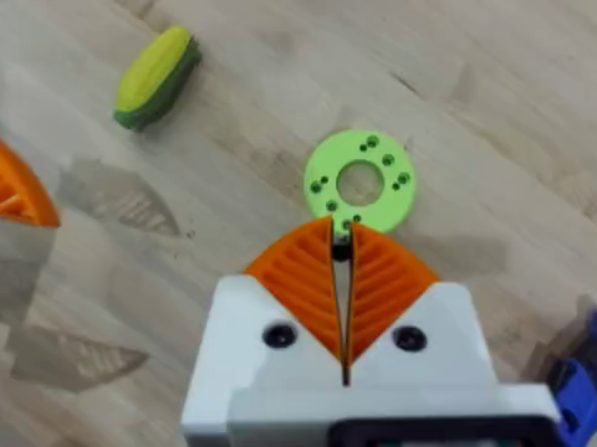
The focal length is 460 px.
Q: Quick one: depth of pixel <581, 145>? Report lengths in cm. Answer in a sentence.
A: The camera is separated from pixel <581, 145> by 36.6 cm.
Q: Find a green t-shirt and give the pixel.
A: I can't see the green t-shirt here.
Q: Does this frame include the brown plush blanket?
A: Nope.
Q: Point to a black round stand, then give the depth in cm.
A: I don't see the black round stand anywhere in the frame.
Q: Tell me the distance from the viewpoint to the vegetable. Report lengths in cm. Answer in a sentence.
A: The estimated depth of the vegetable from the camera is 35.4 cm.
